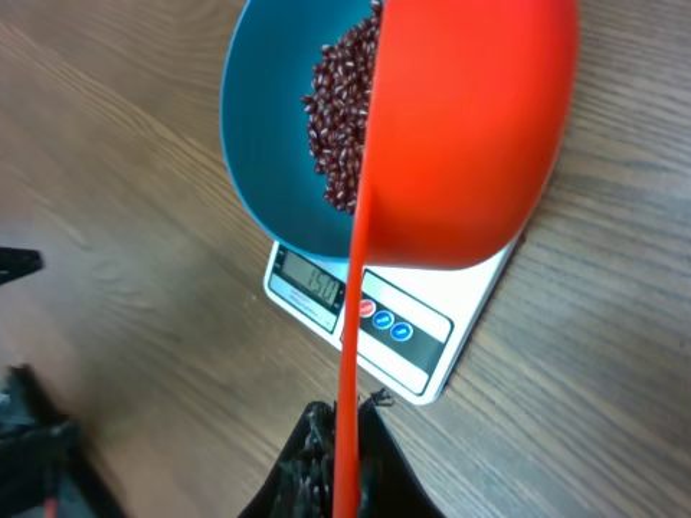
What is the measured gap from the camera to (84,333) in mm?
522

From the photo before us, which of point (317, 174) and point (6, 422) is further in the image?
point (6, 422)

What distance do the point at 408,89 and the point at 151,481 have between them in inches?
18.77

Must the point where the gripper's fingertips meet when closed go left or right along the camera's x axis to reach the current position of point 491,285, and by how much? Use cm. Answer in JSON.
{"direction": "right", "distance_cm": 7.9}

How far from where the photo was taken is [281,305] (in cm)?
34.3

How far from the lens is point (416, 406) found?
0.978ft

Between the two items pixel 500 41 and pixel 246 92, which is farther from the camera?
pixel 246 92

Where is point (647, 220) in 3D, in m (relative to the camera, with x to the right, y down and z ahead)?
(0.151, -0.019, 0.230)

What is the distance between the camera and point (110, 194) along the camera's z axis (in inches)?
19.57

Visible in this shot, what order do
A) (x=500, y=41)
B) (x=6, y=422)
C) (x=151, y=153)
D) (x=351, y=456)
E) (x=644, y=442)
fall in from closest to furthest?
1. (x=351, y=456)
2. (x=500, y=41)
3. (x=644, y=442)
4. (x=151, y=153)
5. (x=6, y=422)

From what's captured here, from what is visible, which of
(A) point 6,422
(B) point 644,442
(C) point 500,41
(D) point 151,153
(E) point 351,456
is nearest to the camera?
(E) point 351,456

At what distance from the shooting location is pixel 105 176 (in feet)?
1.644

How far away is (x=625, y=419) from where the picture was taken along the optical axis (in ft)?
0.768

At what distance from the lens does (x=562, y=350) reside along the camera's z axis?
9.89 inches

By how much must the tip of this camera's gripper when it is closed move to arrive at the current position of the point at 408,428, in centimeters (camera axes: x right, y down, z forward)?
(3.9, 7.5, 20.7)

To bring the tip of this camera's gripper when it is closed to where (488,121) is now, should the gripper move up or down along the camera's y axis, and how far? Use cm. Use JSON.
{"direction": "up", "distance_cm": 6.3}

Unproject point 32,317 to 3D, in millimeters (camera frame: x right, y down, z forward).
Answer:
(-393, 73, 589)

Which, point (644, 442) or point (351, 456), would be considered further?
point (644, 442)

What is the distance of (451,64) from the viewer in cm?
9.4

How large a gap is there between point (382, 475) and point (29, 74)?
730mm

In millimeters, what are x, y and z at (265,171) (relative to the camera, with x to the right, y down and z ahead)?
(-44, -49, 262)

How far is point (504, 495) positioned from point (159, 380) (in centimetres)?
32.3

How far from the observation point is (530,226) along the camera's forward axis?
0.857 ft

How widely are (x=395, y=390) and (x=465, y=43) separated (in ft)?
0.767

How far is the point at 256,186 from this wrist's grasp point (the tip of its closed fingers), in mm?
182

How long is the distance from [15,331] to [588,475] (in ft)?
2.216

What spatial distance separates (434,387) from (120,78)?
0.448m
